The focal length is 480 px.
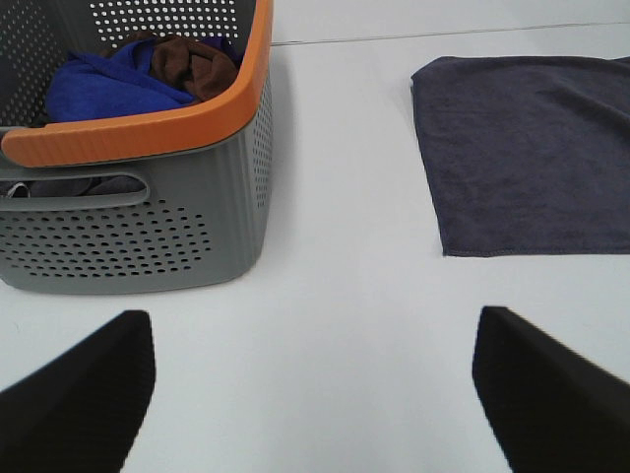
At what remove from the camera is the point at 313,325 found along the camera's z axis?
0.40 metres

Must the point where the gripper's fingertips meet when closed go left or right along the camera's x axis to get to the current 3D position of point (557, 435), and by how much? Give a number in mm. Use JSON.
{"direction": "right", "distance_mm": 43}

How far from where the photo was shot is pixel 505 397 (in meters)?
0.10

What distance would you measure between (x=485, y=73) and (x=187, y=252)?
1.540 feet

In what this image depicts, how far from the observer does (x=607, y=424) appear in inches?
2.83

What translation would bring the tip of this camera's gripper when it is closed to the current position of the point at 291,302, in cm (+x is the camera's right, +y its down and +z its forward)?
(-1.8, 4.3, 29.8)

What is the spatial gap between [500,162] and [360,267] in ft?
0.69

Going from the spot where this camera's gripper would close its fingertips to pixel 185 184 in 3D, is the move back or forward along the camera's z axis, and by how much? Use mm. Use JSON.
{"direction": "forward", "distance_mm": 202}

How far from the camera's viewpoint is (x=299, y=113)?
597 mm

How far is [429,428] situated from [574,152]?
35.5cm

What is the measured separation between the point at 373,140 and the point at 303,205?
12.9 centimetres

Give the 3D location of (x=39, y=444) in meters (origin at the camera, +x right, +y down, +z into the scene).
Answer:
(-0.040, 0.034, 0.072)

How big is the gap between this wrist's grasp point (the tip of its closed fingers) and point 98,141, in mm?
212

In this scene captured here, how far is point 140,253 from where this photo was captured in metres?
0.38

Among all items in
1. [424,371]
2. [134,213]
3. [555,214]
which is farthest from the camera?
[555,214]

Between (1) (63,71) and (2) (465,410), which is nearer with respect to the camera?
(2) (465,410)

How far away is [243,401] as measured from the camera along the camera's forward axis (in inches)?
14.29

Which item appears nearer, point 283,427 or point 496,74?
point 283,427

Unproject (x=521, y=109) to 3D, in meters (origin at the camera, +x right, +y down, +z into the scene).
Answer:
(0.252, -0.127, 0.592)

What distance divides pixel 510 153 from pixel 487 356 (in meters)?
0.47

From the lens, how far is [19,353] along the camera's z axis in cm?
39.2

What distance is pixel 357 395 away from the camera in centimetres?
36.4

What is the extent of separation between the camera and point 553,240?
0.46 metres

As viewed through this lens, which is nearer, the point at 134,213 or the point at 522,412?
the point at 522,412

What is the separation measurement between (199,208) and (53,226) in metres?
0.10

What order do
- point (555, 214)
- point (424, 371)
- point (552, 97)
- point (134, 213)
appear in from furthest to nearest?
point (552, 97), point (555, 214), point (424, 371), point (134, 213)

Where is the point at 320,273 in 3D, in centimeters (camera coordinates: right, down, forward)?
(0.7, 5.3, 43.8)
